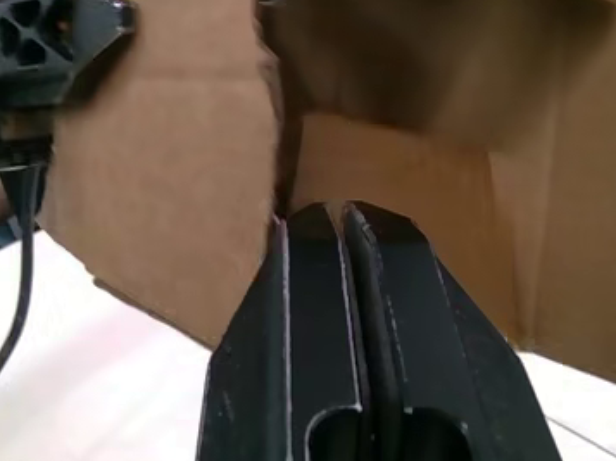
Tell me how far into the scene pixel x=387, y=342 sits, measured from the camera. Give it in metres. About 0.066 m
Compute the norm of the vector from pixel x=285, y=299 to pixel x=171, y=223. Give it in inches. About 2.0 in
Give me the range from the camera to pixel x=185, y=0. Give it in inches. About 4.0 in
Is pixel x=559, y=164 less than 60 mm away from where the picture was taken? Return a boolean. False
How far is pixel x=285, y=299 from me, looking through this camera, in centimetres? About 6.9 cm
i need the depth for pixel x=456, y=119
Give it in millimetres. About 131 mm
